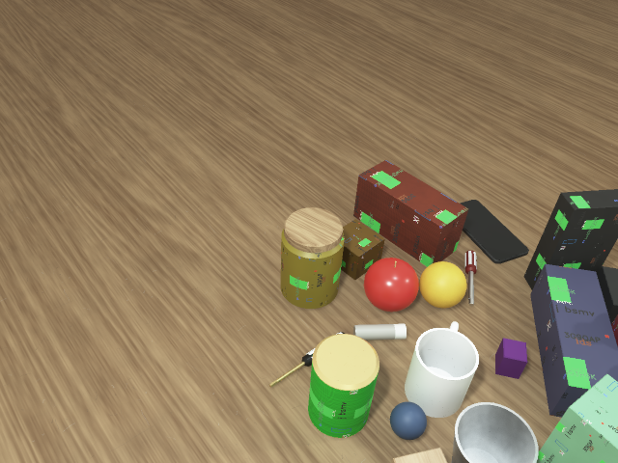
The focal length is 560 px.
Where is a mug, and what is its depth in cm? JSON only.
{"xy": [446, 362], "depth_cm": 71.9}
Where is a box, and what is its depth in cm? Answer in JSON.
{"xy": [360, 249], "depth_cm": 82.6}
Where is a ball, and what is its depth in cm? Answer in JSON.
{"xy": [407, 421], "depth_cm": 63.6}
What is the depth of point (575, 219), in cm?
74.6
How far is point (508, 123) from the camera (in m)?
1.216
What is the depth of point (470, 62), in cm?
143.9
